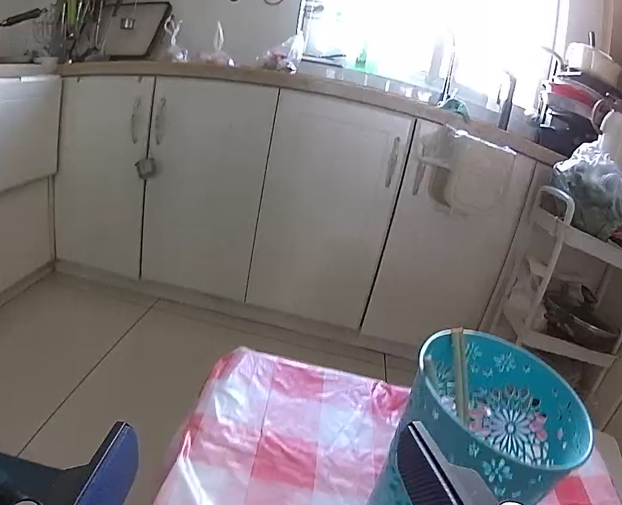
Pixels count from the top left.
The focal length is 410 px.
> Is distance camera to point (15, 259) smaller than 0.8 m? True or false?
False.
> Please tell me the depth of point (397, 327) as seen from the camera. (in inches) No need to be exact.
Close to 49 in.
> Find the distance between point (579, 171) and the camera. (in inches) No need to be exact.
About 34 in from the camera.
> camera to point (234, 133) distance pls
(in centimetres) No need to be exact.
Close to 112 cm.
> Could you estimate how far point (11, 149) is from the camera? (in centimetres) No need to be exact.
That's 93 cm.
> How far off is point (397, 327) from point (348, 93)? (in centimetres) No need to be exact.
That's roughly 71 cm.
